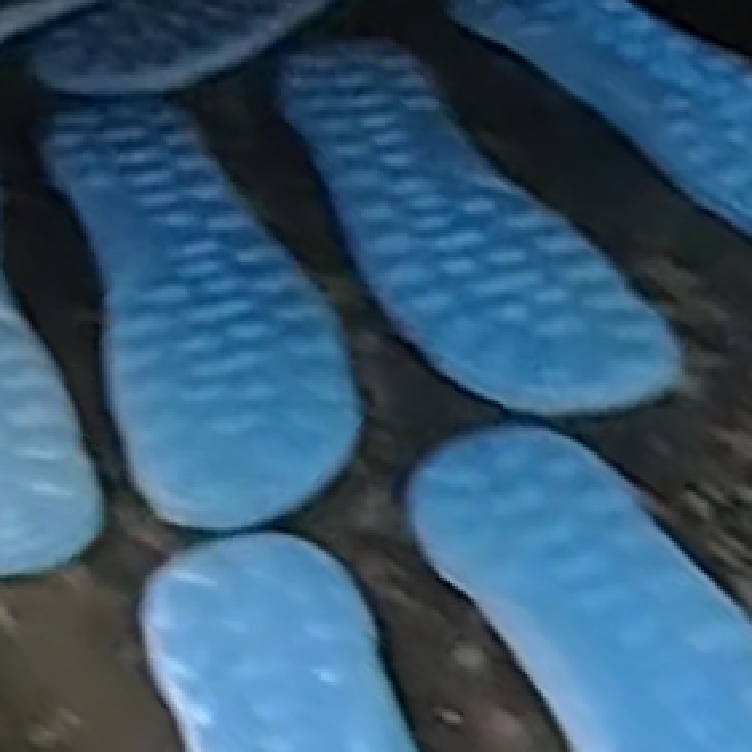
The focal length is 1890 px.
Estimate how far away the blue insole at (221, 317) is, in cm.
70.7
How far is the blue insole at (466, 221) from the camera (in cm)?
73.8
